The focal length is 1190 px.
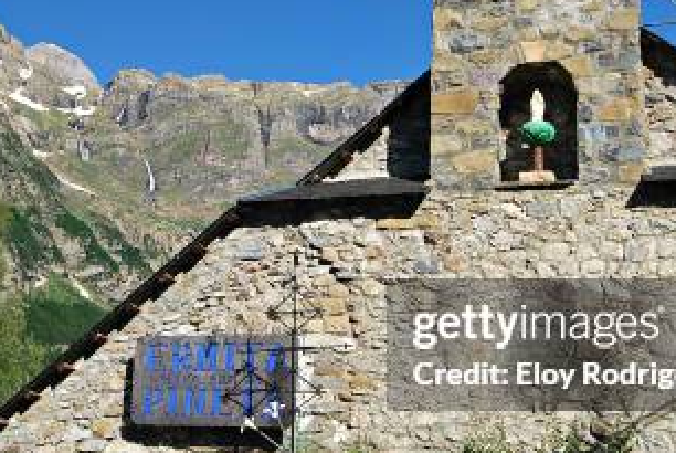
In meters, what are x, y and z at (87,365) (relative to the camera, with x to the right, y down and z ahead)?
(-3.11, 1.73, 14.60)

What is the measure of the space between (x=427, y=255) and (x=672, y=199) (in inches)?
110

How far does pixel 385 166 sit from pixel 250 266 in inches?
83.3

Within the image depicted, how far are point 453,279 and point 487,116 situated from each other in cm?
196

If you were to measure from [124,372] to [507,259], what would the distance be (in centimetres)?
481

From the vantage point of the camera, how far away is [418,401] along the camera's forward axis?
13.7 metres

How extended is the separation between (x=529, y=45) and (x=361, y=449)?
5085mm

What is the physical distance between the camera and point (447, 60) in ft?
46.6

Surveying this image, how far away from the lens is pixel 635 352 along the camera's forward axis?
13315mm

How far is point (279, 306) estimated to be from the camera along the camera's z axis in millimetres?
14265

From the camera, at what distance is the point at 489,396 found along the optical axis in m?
13.6

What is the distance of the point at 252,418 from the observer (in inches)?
548

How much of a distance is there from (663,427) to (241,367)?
4.77 metres

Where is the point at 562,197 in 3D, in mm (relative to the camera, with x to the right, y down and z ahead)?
(2558, -332, 13750)

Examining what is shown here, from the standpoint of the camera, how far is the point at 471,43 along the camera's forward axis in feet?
46.5

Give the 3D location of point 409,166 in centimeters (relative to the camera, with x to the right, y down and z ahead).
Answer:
(89, -74, 1481)

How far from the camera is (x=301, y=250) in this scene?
565 inches

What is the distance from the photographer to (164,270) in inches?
569
